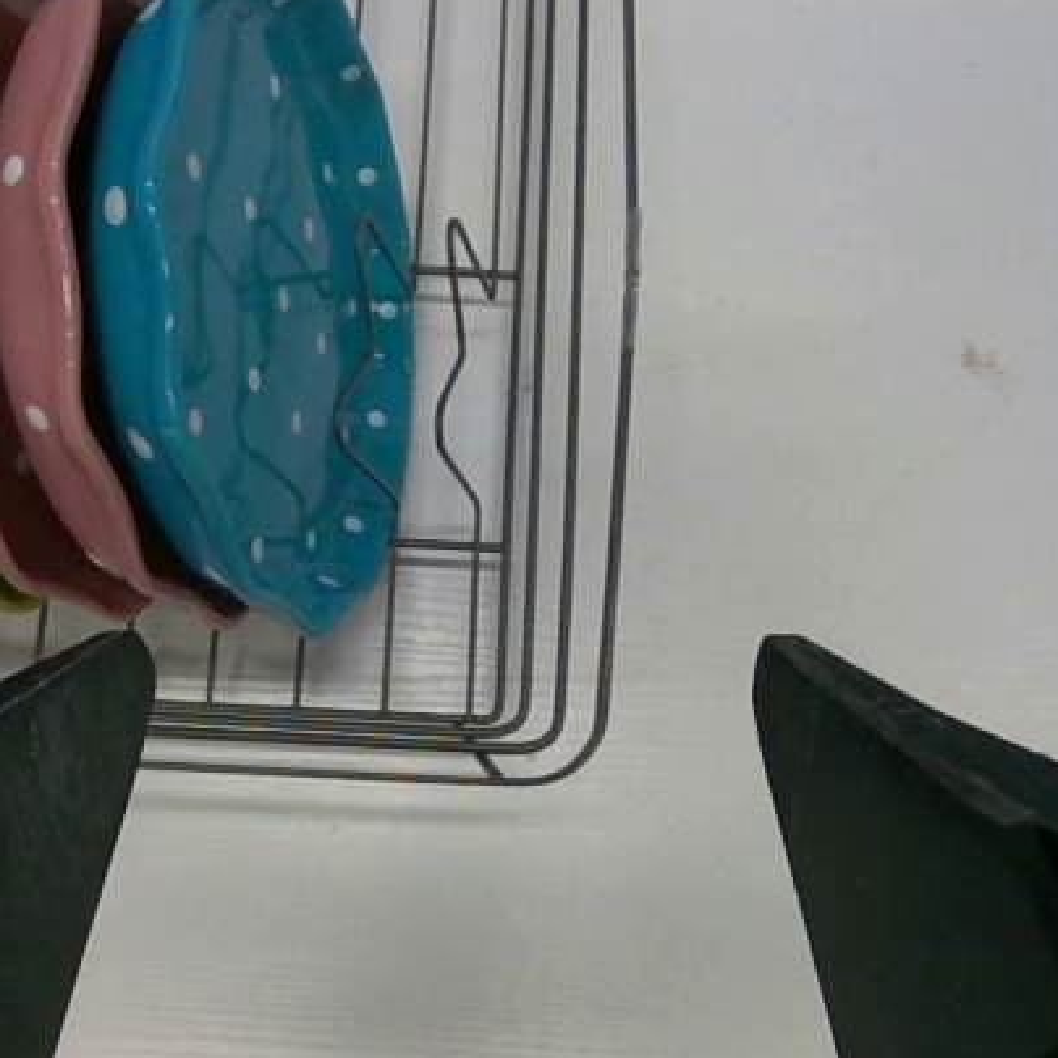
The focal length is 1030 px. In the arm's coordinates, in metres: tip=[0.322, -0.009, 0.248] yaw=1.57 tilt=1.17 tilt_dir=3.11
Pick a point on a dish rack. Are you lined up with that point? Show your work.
Dish rack: pixel (553, 417)
Where the gripper would land, going straight down: (417, 764)
Error right in the image ≈ 0.050 m
Error up in the image ≈ 0.135 m
Image right, in the arm's axes = (cos(yaw), sin(yaw)) = (cos(1.57), sin(1.57)) = (0.001, 1.000)
Image up, in the arm's axes = (-sin(yaw), cos(yaw)) = (-1.000, 0.001)
Move = error right * image right + error up * image up = 0.050 * (0.001, 1.000) + 0.135 * (-1.000, 0.001) = (-0.135, 0.050) m
Goal = tip + move = (0.322, -0.009) + (-0.135, 0.050) = (0.187, 0.041) m
Length of the move = sqrt((-0.135)^2 + 0.050^2) = 0.144 m
Lined up (within 0.02 m)? 0.144 >= 0.02, so no
